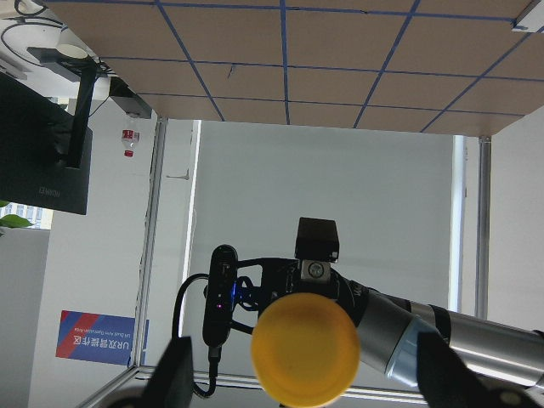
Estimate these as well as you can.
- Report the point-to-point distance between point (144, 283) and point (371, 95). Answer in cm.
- roughly 97 centimetres
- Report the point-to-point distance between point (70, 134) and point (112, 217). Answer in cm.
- roughly 145 centimetres
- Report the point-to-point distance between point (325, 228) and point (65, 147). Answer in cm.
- roughly 122 centimetres
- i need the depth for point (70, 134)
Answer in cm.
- roughly 130 centimetres
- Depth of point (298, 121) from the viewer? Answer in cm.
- roughly 140 centimetres
